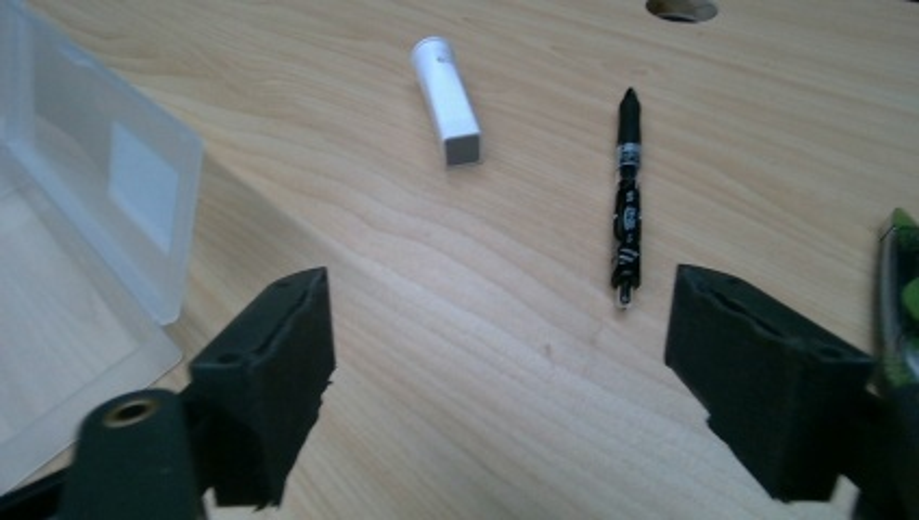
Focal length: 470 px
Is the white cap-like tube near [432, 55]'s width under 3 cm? yes
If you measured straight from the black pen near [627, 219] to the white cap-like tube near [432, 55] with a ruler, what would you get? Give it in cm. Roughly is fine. The segment joining the black pen near [627, 219] and the white cap-like tube near [432, 55] has a length of 15 cm.
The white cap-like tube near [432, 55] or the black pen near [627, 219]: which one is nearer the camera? Comparing the white cap-like tube near [432, 55] with the black pen near [627, 219], the nearer to the camera is the black pen.
